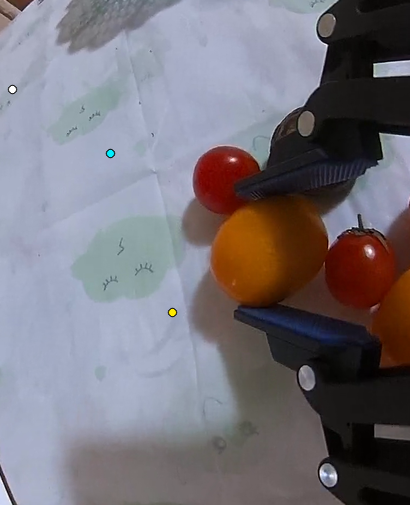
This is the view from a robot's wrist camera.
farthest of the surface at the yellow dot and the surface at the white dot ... the surface at the white dot
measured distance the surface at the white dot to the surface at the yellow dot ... 12.5 inches
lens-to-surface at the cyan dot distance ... 7.7 inches
